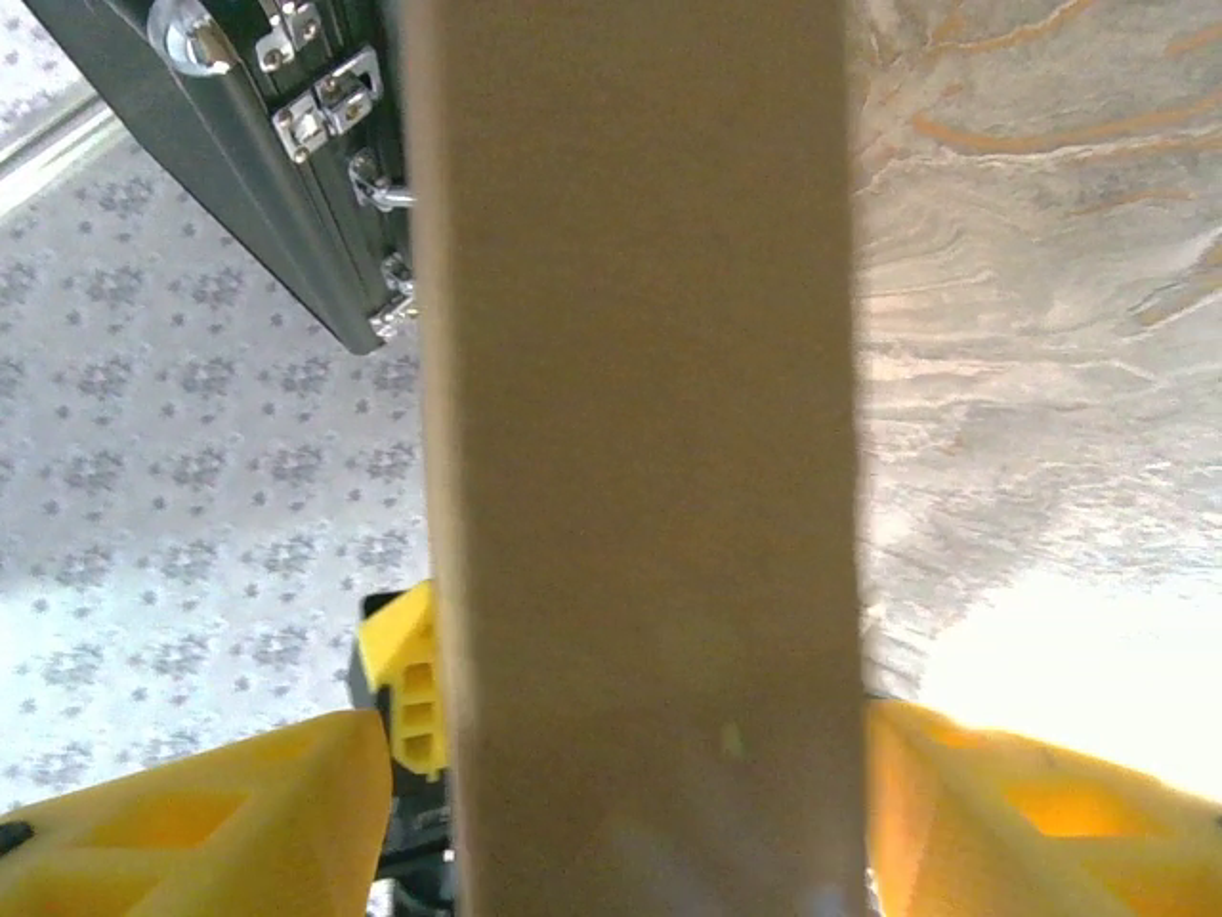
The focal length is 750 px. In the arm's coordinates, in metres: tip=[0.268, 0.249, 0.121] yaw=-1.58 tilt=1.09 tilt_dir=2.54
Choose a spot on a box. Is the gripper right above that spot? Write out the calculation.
Box: pixel (640, 440)
Going straight down, the gripper lands at: (1111, 230)
Offset right in the image ~ -0.020 m
Offset up in the image ~ 0.026 m, ignoring height (the point only appears below the landing spot because of the viewpoint)
Image right, in the arm's axes = (cos(yaw), sin(yaw)) = (cos(-1.58), sin(-1.58)) = (-0.009, -1.000)
Image up, in the arm's axes = (-sin(yaw), cos(yaw)) = (1.000, -0.009)
Move = offset right * image right + offset up * image up = -0.020 * (-0.009, -1.000) + 0.026 * (1.000, -0.009) = (0.026, 0.020) m
Goal = tip + move = (0.268, 0.249) + (0.026, 0.020) = (0.294, 0.269) m
Length of the move = sqrt(0.026**2 + 0.020**2) = 0.033 m
Lined up (within 0.02 m)? 0.033 >= 0.02, so no
